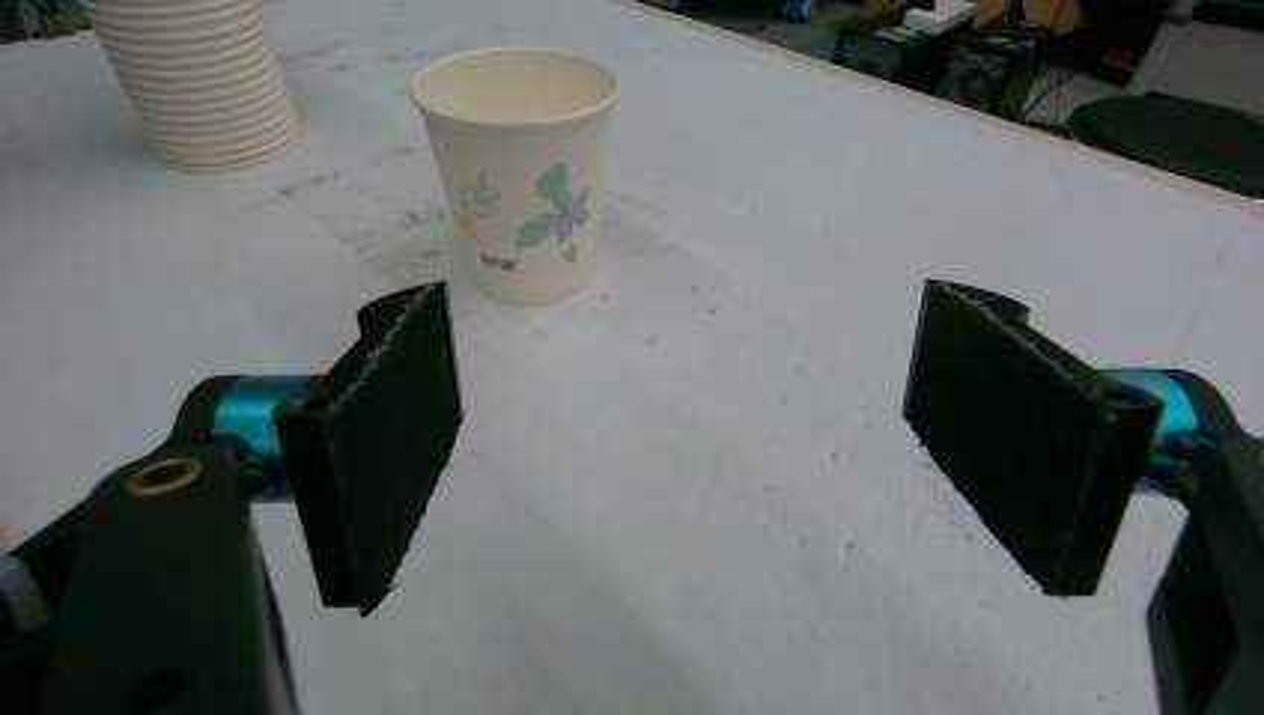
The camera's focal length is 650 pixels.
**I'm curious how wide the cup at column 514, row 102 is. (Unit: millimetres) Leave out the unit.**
58

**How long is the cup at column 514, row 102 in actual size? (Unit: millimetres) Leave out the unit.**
99

